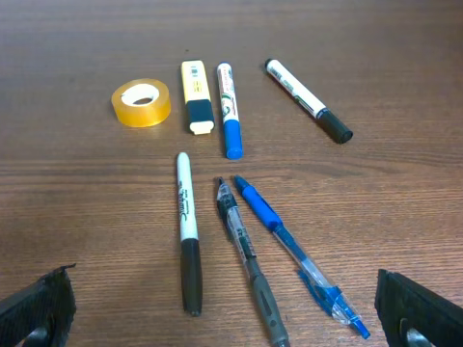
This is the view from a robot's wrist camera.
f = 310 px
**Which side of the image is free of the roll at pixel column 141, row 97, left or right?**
right

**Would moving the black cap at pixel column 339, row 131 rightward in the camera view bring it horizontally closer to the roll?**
no

